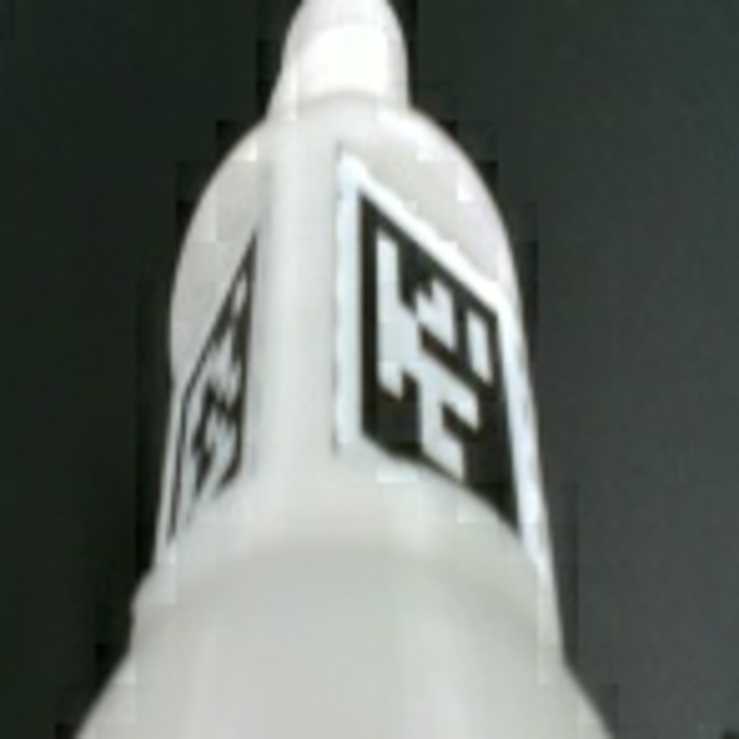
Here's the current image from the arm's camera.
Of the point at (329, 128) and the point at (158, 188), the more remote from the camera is the point at (158, 188).
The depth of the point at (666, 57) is 0.16 m.
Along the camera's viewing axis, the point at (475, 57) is 0.16 m out.
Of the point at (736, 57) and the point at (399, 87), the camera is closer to the point at (399, 87).
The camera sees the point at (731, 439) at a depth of 0.13 m.
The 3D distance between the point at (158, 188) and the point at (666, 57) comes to 0.10 m.
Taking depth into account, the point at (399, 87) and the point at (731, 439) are 0.07 m apart.
